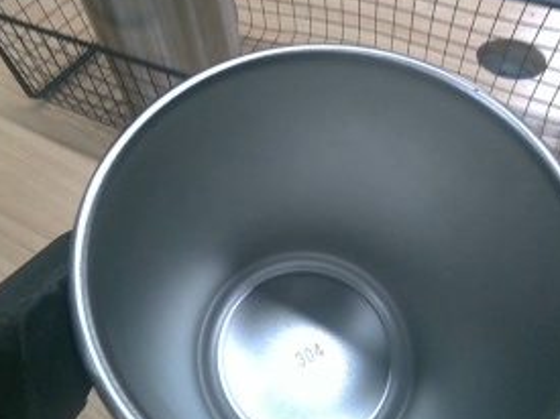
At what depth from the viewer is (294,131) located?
0.299 feet

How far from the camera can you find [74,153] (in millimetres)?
310

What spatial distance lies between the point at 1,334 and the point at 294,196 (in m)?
0.062

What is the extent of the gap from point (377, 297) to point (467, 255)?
29 mm

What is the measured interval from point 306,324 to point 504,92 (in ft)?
0.918

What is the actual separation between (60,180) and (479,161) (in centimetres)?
28.4

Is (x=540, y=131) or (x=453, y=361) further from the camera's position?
(x=540, y=131)

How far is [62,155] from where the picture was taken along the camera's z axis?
31.0 cm

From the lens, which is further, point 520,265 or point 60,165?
point 60,165

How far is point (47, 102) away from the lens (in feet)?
1.127

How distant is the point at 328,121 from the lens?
0.090 metres

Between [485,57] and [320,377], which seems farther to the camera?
[485,57]

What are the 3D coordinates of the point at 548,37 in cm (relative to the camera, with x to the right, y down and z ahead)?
(21.3, -13.6, 34.7)

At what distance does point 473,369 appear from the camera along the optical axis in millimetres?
83

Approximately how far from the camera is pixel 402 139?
8.8 cm

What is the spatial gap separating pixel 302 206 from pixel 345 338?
34 millimetres

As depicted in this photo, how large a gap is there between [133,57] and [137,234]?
179 mm

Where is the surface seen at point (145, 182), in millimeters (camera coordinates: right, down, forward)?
(-24, -5, 79)

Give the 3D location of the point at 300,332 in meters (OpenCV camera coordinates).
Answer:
(0.005, 0.030, 0.108)

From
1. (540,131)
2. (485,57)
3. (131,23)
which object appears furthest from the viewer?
(485,57)

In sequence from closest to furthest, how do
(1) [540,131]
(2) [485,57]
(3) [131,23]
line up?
1. (3) [131,23]
2. (1) [540,131]
3. (2) [485,57]

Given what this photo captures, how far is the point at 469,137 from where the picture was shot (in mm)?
81

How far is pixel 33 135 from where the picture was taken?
32.4cm
